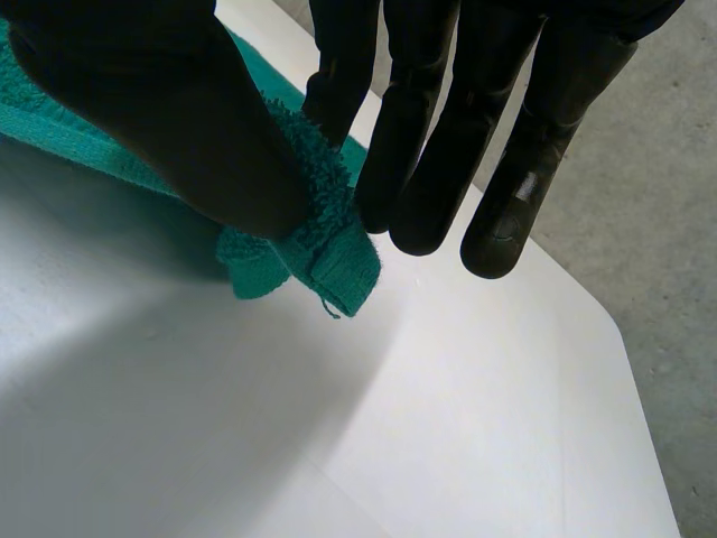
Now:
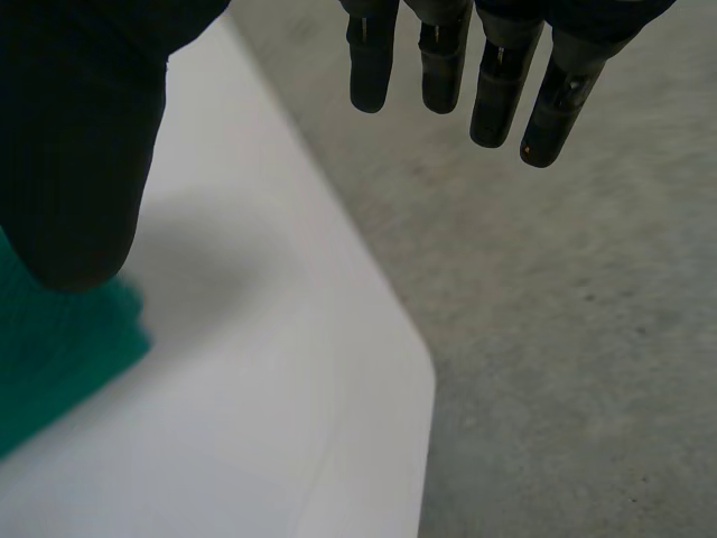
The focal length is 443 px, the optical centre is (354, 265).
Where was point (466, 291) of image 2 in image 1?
[626, 242]
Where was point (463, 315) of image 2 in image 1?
[629, 265]
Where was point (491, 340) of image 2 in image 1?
[664, 281]
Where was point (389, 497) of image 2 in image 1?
[617, 407]
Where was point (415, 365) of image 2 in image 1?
[597, 317]
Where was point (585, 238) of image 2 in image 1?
out of view
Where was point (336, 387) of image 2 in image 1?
[546, 326]
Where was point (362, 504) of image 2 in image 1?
[599, 407]
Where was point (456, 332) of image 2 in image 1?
[626, 282]
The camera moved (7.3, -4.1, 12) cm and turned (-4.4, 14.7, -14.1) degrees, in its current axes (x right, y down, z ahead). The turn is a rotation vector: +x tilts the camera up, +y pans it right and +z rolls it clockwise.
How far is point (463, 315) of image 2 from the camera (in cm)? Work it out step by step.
Match in image 1: (629, 265)
Lens distortion: small
Corrected for the turn = (629, 265) rotated by (4.4, -14.7, 14.1) degrees = (488, 280)
Parallax in y = 280 - 315 = -35 px
Pixels from centre = 280 - 265 = 15 px
Depth = (focal length × move down - pixels from centre × move ahead) / parallax = (443 × (-4.1) - 15 × 12) / (-35) = (-1816.3 - 180) / (-35) = -1996.3 / (-35) = 57.0 cm
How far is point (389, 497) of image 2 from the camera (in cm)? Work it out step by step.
Match in image 1: (617, 407)
Lens distortion: small
Corrected for the turn = (617, 407) rotated by (4.4, -14.7, 14.1) degrees = (446, 398)
Parallax in y = 398 - 497 = -99 px
Pixels from centre = 398 - 265 = 133 px
Depth = (focal length × move down - pixels from centre × move ahead) / parallax = (443 × (-4.1) - 133 × 12) / (-99) = (-1816.3 - 1596) / (-99) = -3412.3 / (-99) = 34.5 cm
